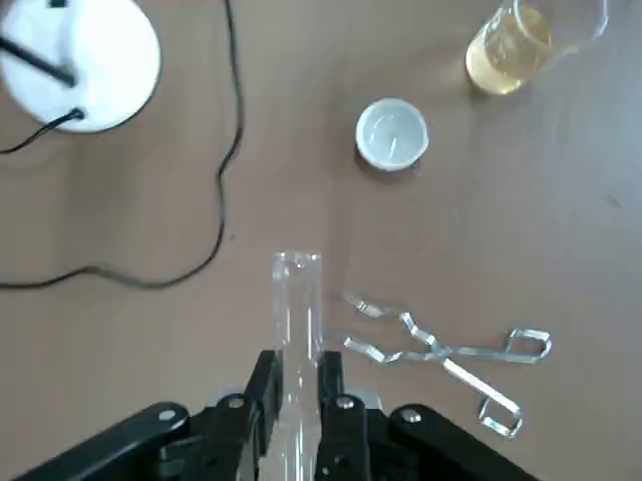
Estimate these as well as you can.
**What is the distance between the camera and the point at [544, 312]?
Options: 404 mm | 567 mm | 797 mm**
404 mm

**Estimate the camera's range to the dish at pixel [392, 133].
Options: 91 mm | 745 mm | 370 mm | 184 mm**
370 mm

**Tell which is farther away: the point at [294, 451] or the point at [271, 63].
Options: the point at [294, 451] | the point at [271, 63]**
the point at [271, 63]

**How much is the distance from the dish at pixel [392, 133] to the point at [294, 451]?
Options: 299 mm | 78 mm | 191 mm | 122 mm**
299 mm

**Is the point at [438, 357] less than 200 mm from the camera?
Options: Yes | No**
No

